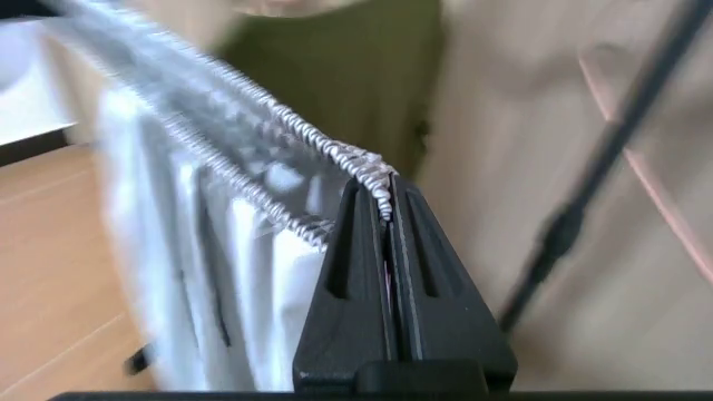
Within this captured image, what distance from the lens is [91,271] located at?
1121mm

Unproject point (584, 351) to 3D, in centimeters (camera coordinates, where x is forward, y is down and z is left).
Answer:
(67.3, 27.8, -42.5)

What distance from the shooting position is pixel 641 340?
59.9 centimetres

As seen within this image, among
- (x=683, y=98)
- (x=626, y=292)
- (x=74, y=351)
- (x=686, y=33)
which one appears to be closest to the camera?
(x=686, y=33)

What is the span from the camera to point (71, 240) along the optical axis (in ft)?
3.97

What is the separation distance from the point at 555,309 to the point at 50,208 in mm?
1626

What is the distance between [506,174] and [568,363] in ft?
1.42

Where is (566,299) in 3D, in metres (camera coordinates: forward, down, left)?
(0.636, 0.170, -0.370)

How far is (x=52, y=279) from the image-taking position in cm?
109.1

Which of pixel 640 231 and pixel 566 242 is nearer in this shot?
pixel 566 242

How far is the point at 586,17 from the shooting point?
411 millimetres

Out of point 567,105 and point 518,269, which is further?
point 518,269

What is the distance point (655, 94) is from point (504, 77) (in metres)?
0.23

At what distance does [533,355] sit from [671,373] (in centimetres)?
21.8

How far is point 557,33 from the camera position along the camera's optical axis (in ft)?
1.41

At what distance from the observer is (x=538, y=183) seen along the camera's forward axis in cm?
54.4

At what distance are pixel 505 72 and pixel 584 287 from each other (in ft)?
1.27

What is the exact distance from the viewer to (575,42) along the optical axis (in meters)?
0.43

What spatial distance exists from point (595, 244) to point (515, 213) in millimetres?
124

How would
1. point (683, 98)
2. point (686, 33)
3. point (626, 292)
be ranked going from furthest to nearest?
point (626, 292), point (683, 98), point (686, 33)

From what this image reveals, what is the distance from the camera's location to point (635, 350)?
0.61 meters

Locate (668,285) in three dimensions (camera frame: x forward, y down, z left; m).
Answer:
(0.529, 0.122, -0.459)

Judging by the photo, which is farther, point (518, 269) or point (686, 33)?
point (518, 269)
